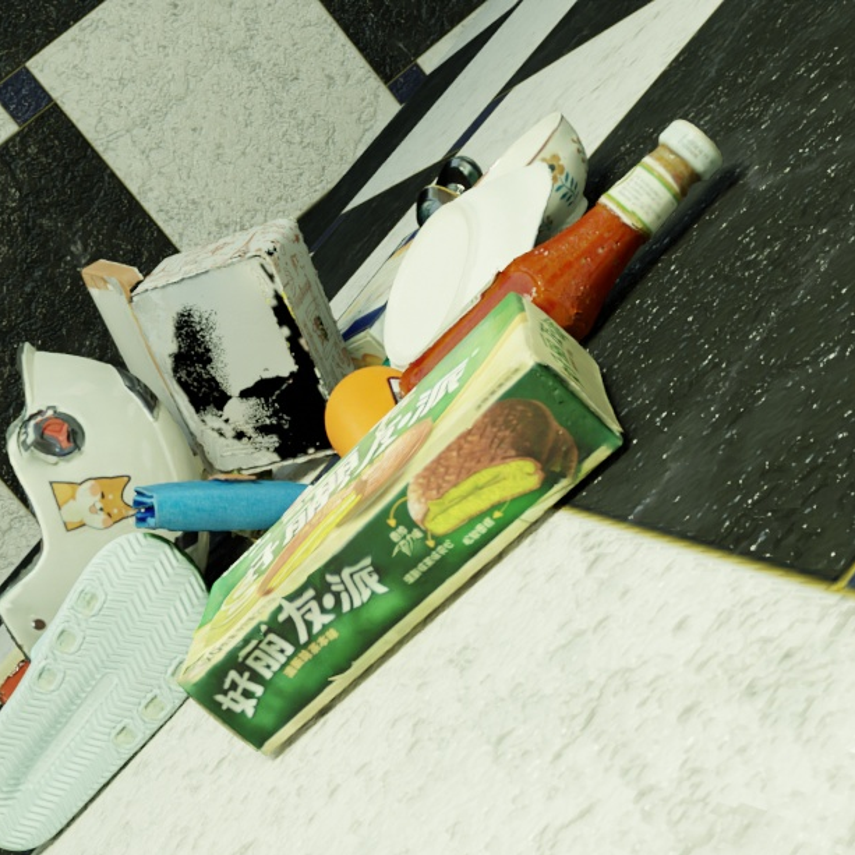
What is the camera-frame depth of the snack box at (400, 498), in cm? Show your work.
Opposite edges: (207, 711), (586, 352)
True size parallel to the image plane ≈ 25.8 cm
Apparent size = √((586 - 207)² + (711 - 352)²) = 522 px
Focal length ≈ 1280 px
Depth = focal length · true size / apparent size = 1280 · 25.8 / 522 = 63.3 cm
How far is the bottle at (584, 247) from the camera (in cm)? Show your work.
Opposite edges: (405, 392), (679, 120)
True size parallel to the image plane ≈ 21.0 cm
Apparent size = √((679 - 405)² + (392 - 120)²) = 386 px
Depth = focal length · true size / apparent size = 1280 · 21.0 / 386 = 69.6 cm
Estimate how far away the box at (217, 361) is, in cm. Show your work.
Opposite edges: (187, 250), (276, 469)
True size parallel to the image plane ≈ 19.6 cm
Apparent size = √((276 - 187)² + (469 - 250)²) = 236 px
Depth = focal length · true size / apparent size = 1280 · 19.6 / 236 = 106.3 cm
